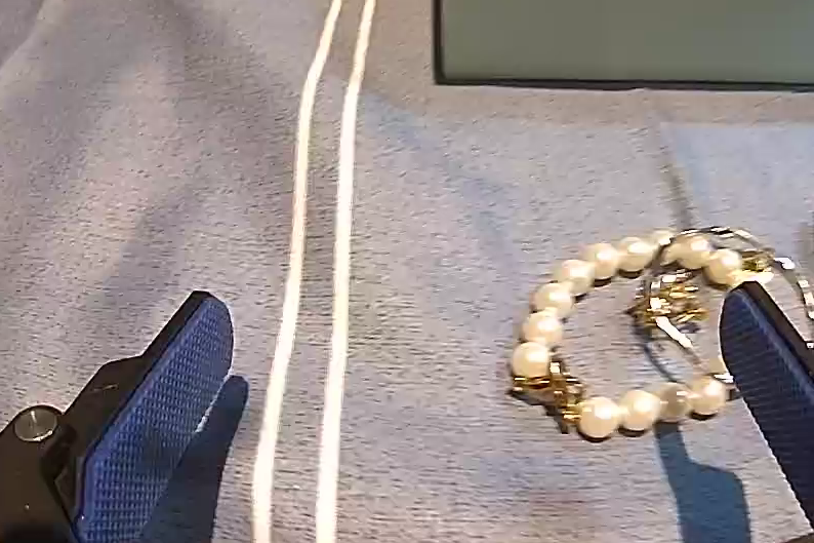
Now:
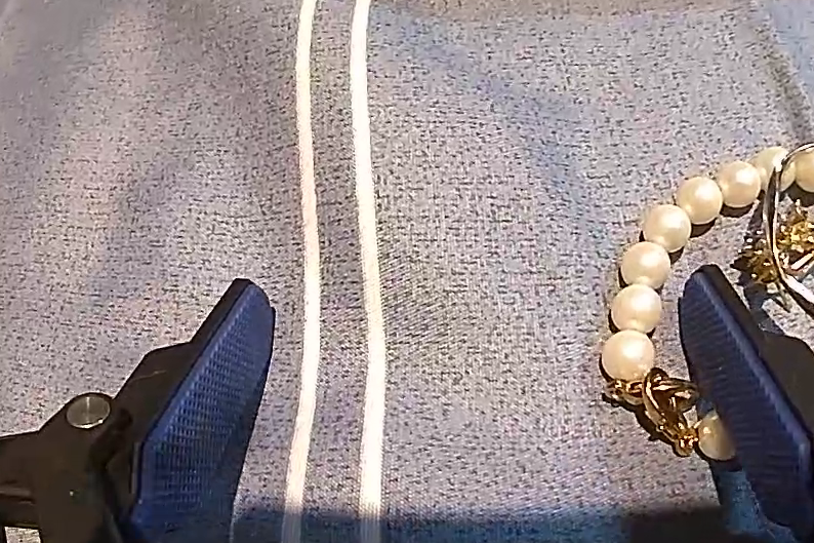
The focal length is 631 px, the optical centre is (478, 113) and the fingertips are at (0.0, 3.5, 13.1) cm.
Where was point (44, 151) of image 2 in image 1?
[69, 169]
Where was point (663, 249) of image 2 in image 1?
[568, 291]
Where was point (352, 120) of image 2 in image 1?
[338, 178]
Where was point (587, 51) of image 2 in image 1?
[524, 148]
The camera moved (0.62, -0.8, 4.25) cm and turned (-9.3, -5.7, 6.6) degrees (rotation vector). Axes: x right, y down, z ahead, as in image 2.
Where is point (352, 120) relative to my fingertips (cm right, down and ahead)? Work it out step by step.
In image 1: (338, 178)
Lens distortion: small
With the camera's turn undone = (338, 178) rotated by (9.3, 5.7, -6.6) degrees = (406, 87)
Shift in x = 406 - 352 = 54 px
Pixels from centre = 406 - 478 = -72 px
Depth = (focal length · move right - pixels from centre · move ahead) / shift = (631 · 0.62 - (-72) · 4.25) / 54 = (391.22 - (-306)) / 54 = 697.22 / 54 = 12.9 cm
Right of the camera = (x - centre x) · depth / focal length = (352 - 478) · 12.9 / 631 = -2.6 cm
Down from the camera = (y - centre y) · depth / focal length = (120 - 113) · 12.9 / 631 = 0.1 cm
From the fingertips = (right, down, depth) - fingertips = (-2.6, 0.1, 12.9) - (0.0, 3.5, 13.1) = (-2.6, -3.4, -0.2) cm
Between the fingers? no
